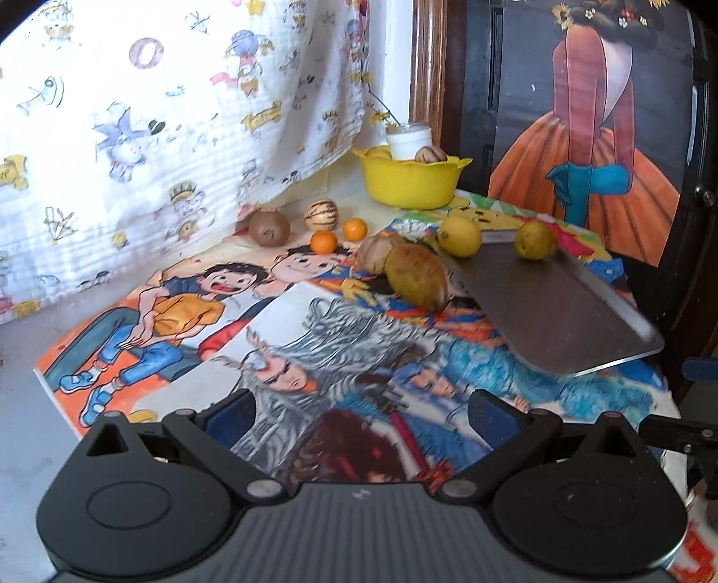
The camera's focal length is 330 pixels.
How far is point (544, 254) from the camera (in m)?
0.40
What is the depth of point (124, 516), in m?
0.04
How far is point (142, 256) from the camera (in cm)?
26.6
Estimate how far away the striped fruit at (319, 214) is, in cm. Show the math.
Real size ≈ 4.9 cm
Edges: (304, 216), (338, 213)
Size in pixels = sqrt((338 - 304)^2 + (216 - 213)^2) = 34 px
Distance from the camera = focal length * real size / size in pixels = 330 * 4.9 / 34 = 47.6 cm
